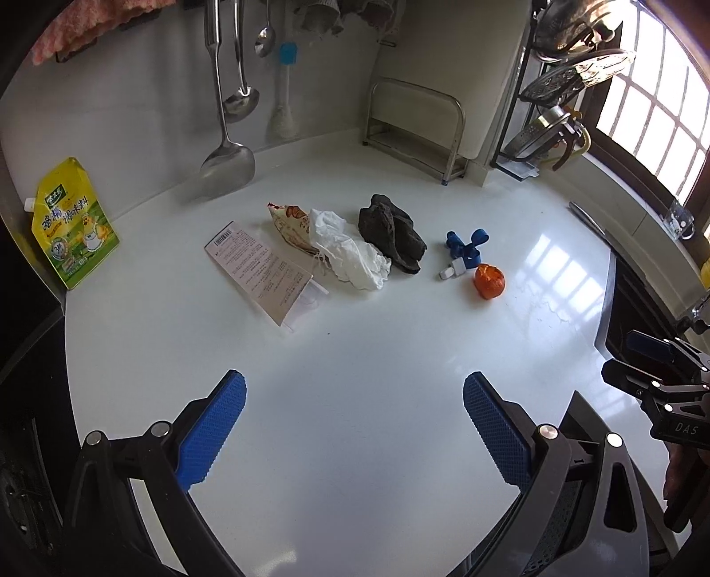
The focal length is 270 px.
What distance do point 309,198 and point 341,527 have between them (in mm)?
410

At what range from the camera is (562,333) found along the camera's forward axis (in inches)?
11.03

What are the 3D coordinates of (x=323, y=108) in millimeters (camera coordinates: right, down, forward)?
(-60, -362, 429)

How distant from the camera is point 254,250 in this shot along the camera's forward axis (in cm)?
29.4

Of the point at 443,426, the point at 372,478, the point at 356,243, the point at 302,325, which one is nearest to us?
the point at 372,478

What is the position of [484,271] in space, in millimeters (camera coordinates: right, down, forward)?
(153, -30, 295)

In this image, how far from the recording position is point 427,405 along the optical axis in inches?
8.73

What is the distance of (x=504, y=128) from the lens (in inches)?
15.21

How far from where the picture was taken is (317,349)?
247mm

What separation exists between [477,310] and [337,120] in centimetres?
45.2

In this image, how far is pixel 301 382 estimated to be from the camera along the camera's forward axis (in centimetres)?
22.7

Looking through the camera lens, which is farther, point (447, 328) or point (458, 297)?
point (458, 297)

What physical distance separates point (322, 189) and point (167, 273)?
10.46 inches

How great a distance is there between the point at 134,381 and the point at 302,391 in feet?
0.595

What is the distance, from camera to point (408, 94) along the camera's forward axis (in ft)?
1.288

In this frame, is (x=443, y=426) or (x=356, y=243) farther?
(x=356, y=243)

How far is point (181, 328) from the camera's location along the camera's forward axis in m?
0.243

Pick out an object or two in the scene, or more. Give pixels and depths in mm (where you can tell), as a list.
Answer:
- snack wrapper [290, 225]: 319 mm
- steel rack [415, 133]
- orange peel [489, 281]: 285 mm
- white counter [355, 355]: 247 mm
- dark rag [392, 233]: 289 mm
- flat plastic packet [259, 271]: 280 mm
